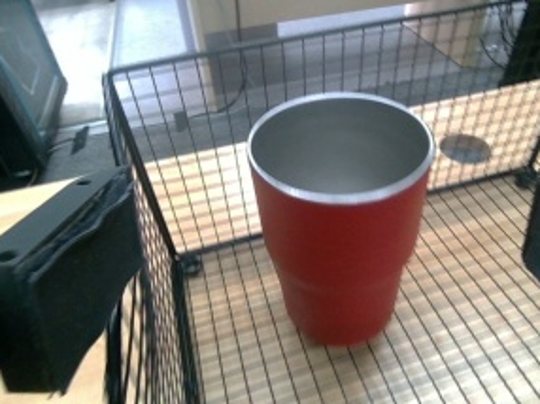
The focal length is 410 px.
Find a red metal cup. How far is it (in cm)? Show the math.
Pixel: (333, 178)
Opposite edges: (340, 93), (340, 346)
Size in pixels = 346 - 93 = 253 px
True size ≈ 14.7 cm
Depth = focal length · true size / size in pixels = 410 · 14.7 / 253 = 23.8 cm
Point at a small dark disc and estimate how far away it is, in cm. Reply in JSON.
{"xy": [465, 148], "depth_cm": 40.8}
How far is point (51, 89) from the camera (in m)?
1.62
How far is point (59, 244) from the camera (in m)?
0.06
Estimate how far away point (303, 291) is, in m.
0.21
